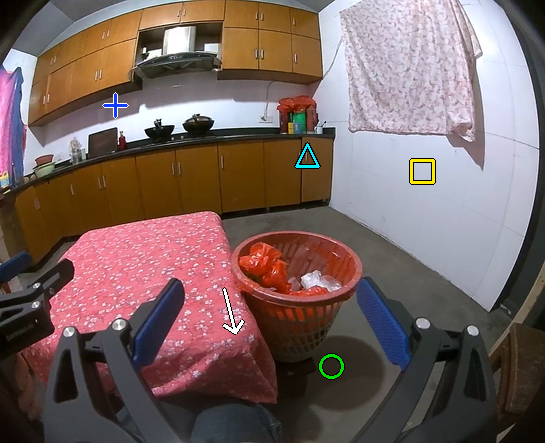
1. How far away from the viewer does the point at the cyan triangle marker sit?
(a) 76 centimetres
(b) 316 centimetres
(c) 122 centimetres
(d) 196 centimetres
(d) 196 centimetres
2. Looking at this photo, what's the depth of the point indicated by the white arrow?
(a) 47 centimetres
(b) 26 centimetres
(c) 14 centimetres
(b) 26 centimetres
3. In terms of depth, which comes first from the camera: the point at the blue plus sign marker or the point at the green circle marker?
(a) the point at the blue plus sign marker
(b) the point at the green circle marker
(b) the point at the green circle marker
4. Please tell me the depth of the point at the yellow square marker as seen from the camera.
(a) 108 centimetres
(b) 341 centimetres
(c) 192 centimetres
(a) 108 centimetres
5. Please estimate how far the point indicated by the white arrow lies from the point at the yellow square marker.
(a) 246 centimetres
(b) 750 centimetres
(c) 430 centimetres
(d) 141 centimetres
(d) 141 centimetres
